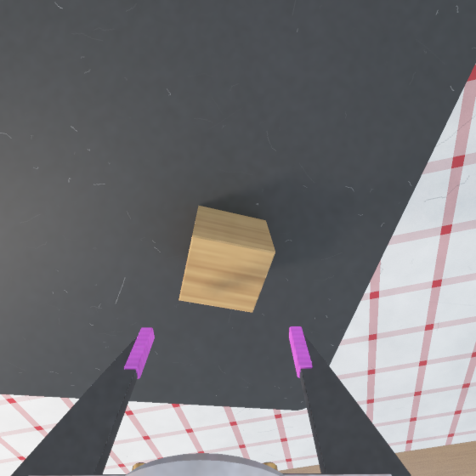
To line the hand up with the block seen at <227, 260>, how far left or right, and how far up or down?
Just 0.3 cm to the right and 2.9 cm up.
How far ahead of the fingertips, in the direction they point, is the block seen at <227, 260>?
Approx. 2.4 cm.
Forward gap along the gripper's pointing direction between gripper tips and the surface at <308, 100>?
Around 6.4 cm to go.
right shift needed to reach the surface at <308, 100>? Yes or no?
yes
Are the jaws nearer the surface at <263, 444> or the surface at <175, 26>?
Should be the surface at <175, 26>.
